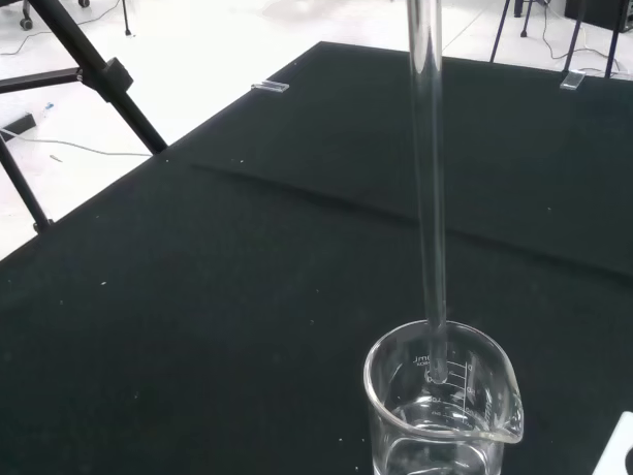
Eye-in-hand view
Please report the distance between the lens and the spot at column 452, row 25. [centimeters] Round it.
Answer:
Roughly 275 centimeters from the viewpoint.
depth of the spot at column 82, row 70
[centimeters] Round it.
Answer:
The camera is 64 centimeters from the spot at column 82, row 70.
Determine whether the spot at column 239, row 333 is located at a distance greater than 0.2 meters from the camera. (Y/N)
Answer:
Y
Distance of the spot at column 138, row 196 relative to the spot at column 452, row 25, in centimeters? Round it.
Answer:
roughly 245 centimeters
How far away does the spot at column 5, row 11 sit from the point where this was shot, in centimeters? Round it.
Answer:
Looks like 342 centimeters.
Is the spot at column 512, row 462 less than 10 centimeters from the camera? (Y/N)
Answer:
N
